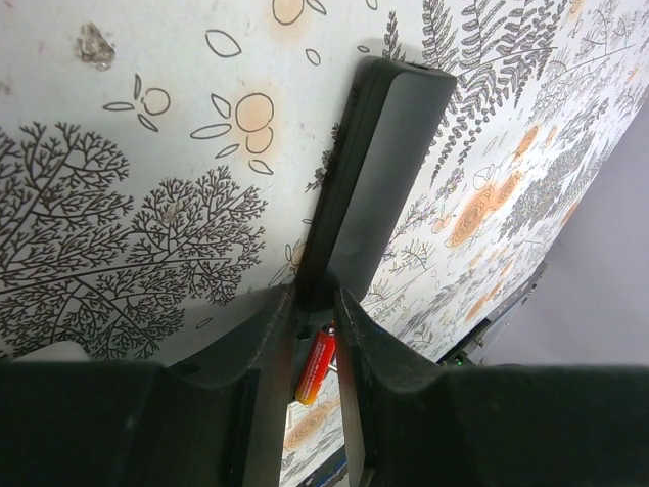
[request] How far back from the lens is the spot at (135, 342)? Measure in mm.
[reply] 109 mm
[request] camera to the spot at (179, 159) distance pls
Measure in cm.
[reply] 8.8 cm
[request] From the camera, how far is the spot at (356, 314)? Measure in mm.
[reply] 111 mm
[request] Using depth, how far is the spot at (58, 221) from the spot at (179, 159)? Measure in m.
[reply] 0.027 m
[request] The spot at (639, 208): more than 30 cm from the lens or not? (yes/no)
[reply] yes
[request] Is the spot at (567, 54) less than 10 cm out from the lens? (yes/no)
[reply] no
